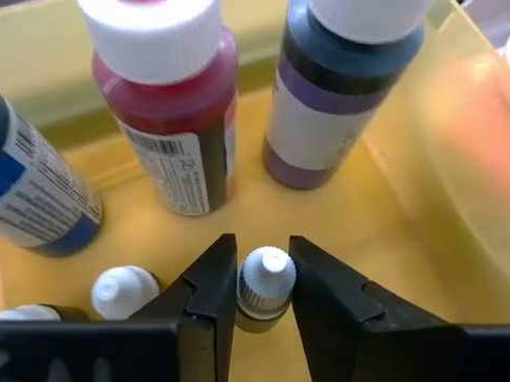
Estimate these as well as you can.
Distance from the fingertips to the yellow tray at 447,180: 2.9 inches.
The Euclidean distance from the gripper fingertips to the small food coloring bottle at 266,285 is 0.9 inches.
